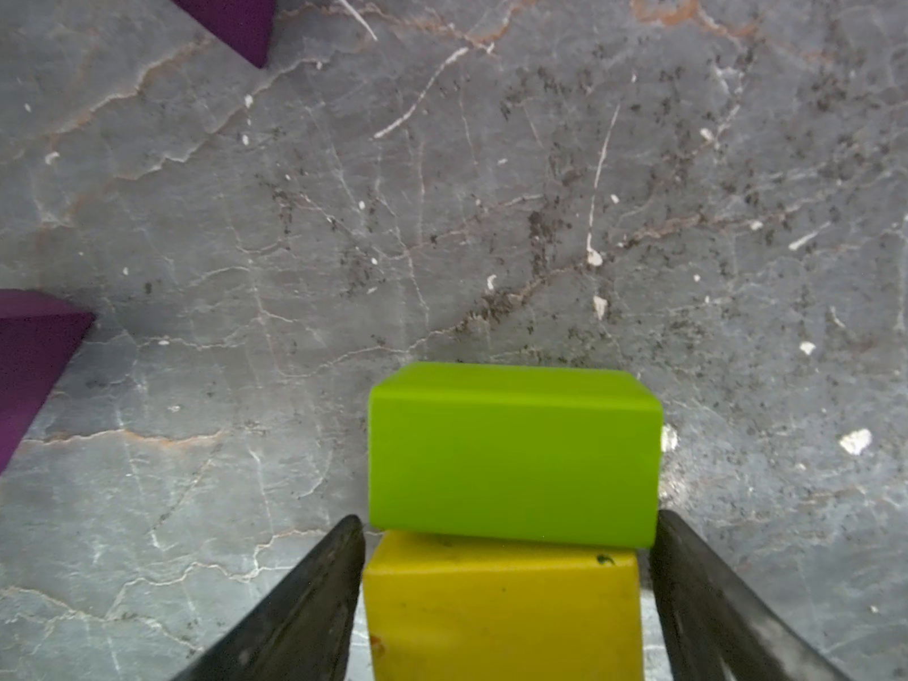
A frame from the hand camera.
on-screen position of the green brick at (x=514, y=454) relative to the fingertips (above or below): Above.
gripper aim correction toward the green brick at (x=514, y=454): Right 1 mm and up 34 mm.
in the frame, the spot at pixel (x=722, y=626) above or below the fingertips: Below.
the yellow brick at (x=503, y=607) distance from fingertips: 21 mm.
